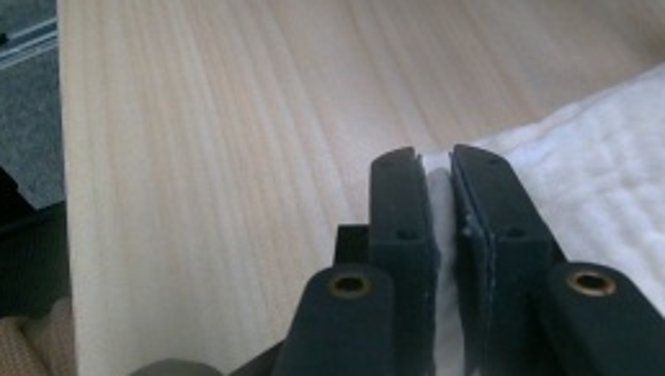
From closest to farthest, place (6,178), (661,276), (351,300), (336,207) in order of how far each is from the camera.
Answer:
(351,300) < (661,276) < (336,207) < (6,178)

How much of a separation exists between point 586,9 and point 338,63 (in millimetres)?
63

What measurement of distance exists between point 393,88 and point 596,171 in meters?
0.050

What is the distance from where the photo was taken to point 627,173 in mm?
108

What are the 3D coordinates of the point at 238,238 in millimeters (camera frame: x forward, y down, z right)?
(126, 11, -20)

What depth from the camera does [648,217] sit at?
10.3 centimetres

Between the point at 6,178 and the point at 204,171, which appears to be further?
the point at 6,178

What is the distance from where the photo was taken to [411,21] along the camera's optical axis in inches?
5.63

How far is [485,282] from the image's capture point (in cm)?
7.5

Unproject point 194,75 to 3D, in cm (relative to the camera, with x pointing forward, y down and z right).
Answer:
(15.2, -3.0, -3.6)

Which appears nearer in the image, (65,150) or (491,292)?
(491,292)

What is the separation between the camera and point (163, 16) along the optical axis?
166mm

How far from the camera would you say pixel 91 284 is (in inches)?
5.10

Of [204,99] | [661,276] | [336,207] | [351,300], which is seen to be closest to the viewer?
[351,300]

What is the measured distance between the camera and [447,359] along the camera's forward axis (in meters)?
0.085

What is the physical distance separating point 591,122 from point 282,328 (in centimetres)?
7.8

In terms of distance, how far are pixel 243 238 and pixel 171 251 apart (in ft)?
0.055

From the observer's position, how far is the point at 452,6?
14.2 centimetres

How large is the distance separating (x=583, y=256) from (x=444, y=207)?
0.031 m

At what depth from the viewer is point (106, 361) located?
0.120 meters

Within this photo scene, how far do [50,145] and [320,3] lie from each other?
41.56 inches

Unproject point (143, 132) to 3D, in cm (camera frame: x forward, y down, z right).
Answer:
(14.7, -1.4, -4.8)

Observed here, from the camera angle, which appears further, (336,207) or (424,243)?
(336,207)
